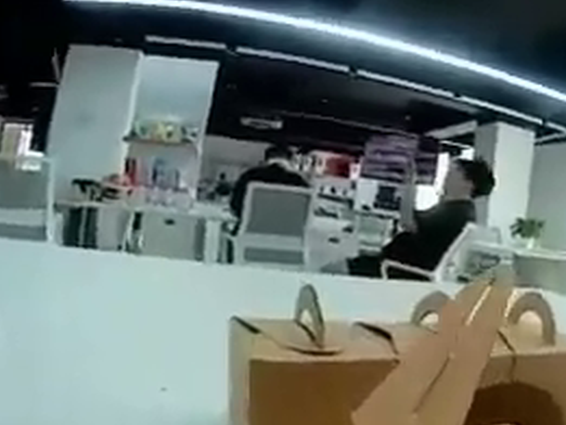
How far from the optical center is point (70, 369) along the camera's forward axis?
1.268 feet

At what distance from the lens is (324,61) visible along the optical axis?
16.558 feet

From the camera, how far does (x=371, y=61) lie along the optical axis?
15.866 feet

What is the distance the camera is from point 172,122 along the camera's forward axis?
3.969 meters

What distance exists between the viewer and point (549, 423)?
149 mm

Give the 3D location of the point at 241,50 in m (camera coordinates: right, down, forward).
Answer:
(-0.557, -1.800, 5.007)

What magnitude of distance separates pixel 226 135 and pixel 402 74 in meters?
2.374

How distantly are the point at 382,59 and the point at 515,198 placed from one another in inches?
91.83

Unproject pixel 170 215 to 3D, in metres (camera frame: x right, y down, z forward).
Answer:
(-0.781, 0.016, 3.076)

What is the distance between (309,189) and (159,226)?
1102 mm

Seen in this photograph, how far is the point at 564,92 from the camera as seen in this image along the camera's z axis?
4.018 meters

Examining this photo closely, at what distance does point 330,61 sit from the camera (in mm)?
5049

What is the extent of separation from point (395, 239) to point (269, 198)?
2.548 ft

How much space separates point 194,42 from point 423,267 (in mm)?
3916

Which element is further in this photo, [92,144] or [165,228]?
[92,144]

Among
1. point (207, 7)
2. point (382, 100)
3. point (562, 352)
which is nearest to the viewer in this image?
point (562, 352)

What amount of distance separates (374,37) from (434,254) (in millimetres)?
2331

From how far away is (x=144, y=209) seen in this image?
10.242ft

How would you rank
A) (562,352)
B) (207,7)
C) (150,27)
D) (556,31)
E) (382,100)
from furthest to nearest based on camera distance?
(382,100)
(150,27)
(207,7)
(556,31)
(562,352)

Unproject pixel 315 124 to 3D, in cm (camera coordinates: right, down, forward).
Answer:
(40.3, -115.6, 603.0)

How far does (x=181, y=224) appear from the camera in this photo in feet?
10.350

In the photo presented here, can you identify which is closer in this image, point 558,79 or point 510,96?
point 558,79
